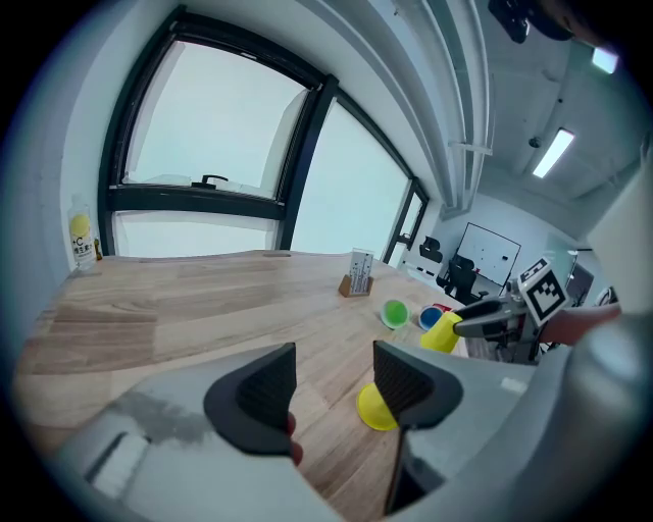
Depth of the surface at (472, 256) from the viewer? approx. 2333 mm
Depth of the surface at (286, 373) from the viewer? approx. 78 mm
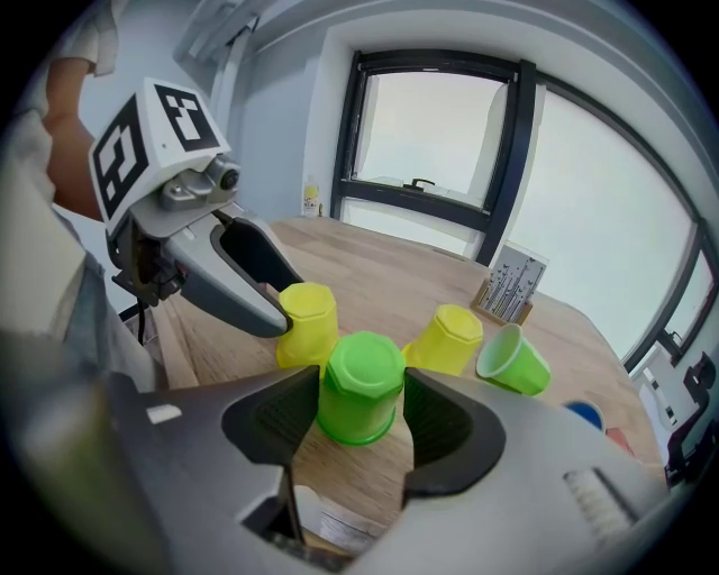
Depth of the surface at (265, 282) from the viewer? approx. 163 mm
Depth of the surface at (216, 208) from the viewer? approx. 103 mm
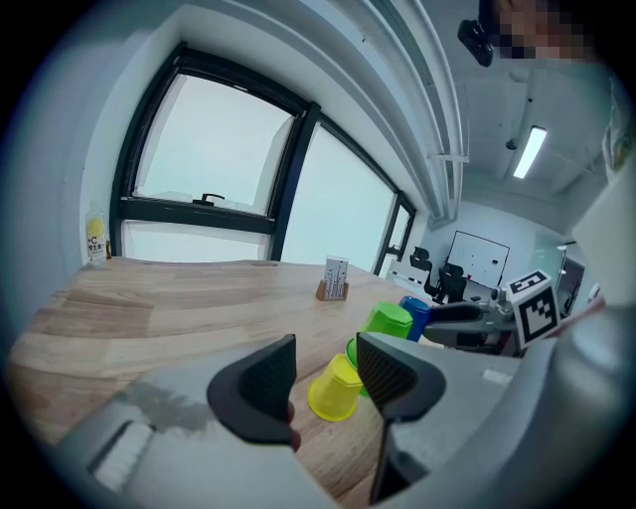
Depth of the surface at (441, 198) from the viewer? approx. 1996 mm
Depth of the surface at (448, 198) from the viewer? approx. 1891 mm
